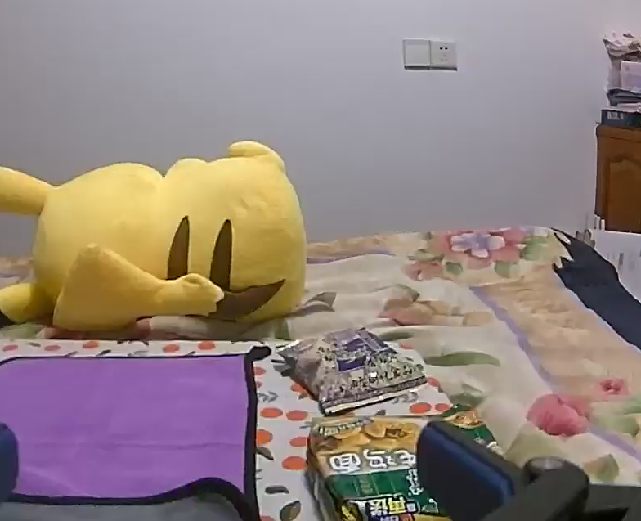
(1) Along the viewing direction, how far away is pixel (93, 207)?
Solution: Approx. 2.5 feet
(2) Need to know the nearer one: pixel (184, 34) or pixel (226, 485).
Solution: Pixel (226, 485)
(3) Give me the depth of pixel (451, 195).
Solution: Approx. 6.3 feet
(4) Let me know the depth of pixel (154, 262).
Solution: Approx. 2.6 feet
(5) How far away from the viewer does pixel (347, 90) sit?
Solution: Approx. 6.0 feet
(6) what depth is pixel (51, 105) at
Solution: Approx. 5.8 feet
